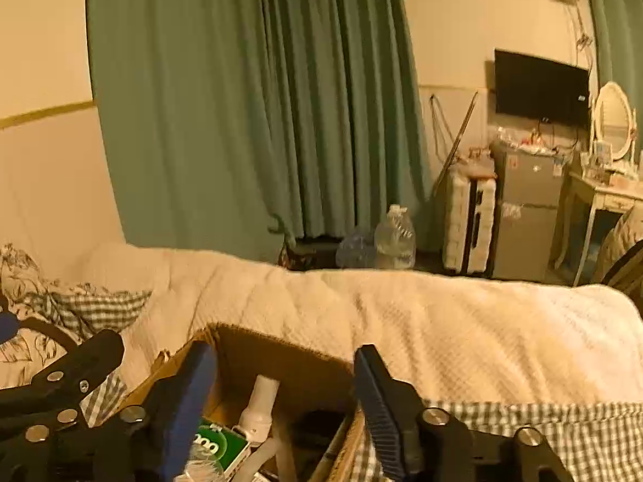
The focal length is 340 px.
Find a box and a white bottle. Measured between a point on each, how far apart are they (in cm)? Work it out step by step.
Box: at (313, 380), depth: about 41.3 cm
White bottle: at (393, 237), depth: about 182.0 cm
Difference in the image plane: about 63.7 cm
Depth difference = 182.0 - 41.3 = 140.7 cm
Total distance = sqrt(difference in the image plane^2 + depth difference^2) = sqrt(63.7^2 + 140.7^2) = 154.4 cm
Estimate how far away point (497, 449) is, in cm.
6.6
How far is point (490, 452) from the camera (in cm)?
6.6
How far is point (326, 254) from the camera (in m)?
2.317
